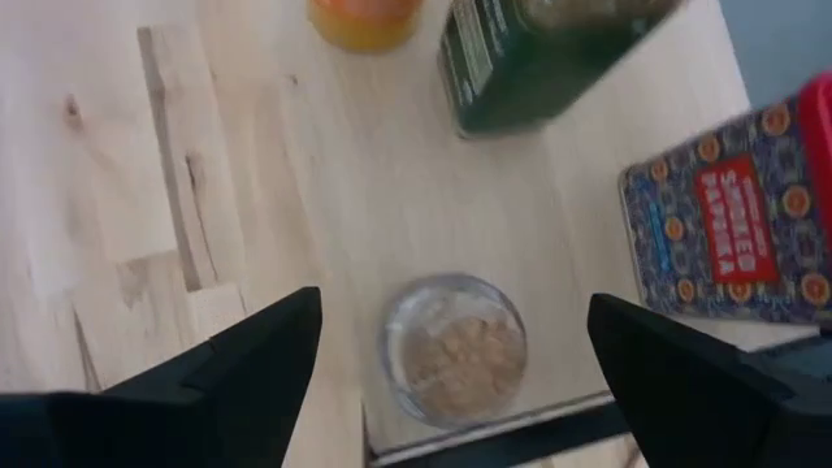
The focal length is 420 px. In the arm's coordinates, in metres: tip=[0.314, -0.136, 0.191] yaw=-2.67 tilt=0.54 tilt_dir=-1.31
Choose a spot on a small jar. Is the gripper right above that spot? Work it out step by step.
Small jar: pixel (454, 350)
Where the gripper would land: (458, 309)
Gap right in the image ≈ -0.002 m
Gap up in the image ≈ -0.009 m
Image right, in the arm's axes = (cos(yaw), sin(yaw)) = (cos(-2.67), sin(-2.67)) = (-0.891, -0.454)
Image up, in the arm's axes = (-sin(yaw), cos(yaw)) = (0.454, -0.891)
Move = gap right × image right + gap up × image up = -0.002 × (-0.891, -0.454) + (-0.009) × (0.454, -0.891) = (-0.002, 0.009) m
Goal = tip + move = (0.314, -0.136) + (-0.002, 0.009) = (0.312, -0.127) m
Length of the move = √((-0.002)² + 0.009²) = 0.009 m
Lined up (within 0.02 m)? 0.009 < 0.02, so yes
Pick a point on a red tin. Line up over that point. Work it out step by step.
Red tin: pixel (735, 215)
Where the gripper would land: (458, 309)
Gap right in the image ≈ 0.086 m
Gap up in the image ≈ 0.028 m
Image right, in the arm's axes = (cos(yaw), sin(yaw)) = (cos(-2.67), sin(-2.67)) = (-0.891, -0.454)
Image up, in the arm's axes = (-sin(yaw), cos(yaw)) = (0.454, -0.891)
Move = gap right × image right + gap up × image up = 0.086 × (-0.891, -0.454) + 0.028 × (0.454, -0.891) = (-0.064, -0.064) m
Goal = tip + move = (0.314, -0.136) + (-0.064, -0.064) = (0.250, -0.200) m
Length of the move = √((-0.064)² + (-0.064)²) = 0.091 m
Lined up before the move (within 0.02 m)? 0.091 ≥ 0.02, so no
